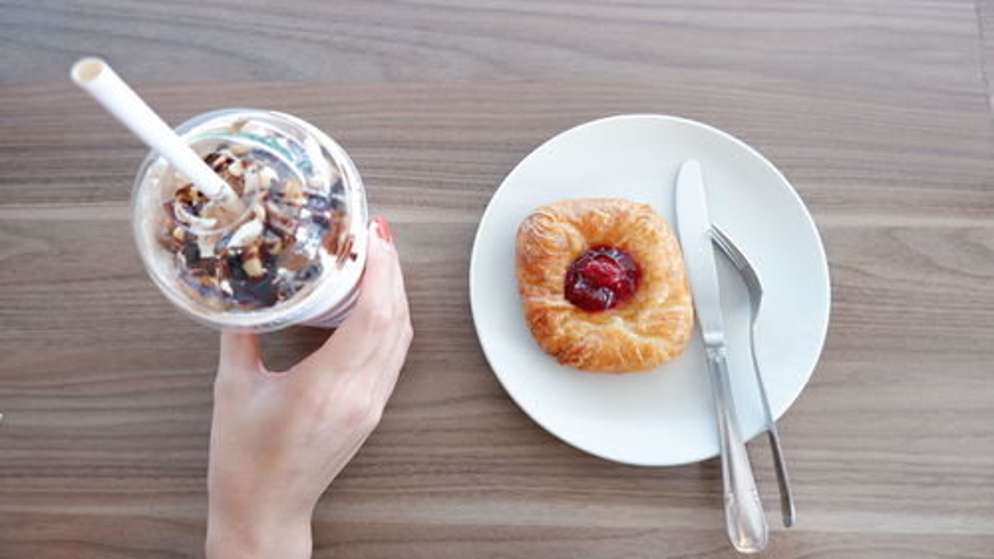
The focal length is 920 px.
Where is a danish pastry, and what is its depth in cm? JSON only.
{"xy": [603, 285], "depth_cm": 48.3}
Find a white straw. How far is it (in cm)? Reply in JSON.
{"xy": [148, 124], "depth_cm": 34.2}
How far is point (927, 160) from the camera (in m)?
0.526
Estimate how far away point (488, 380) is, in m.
0.501
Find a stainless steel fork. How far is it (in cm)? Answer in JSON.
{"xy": [756, 369], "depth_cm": 47.8}
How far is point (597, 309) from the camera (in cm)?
48.6
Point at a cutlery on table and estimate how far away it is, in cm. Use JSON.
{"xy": [712, 331], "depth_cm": 48.6}
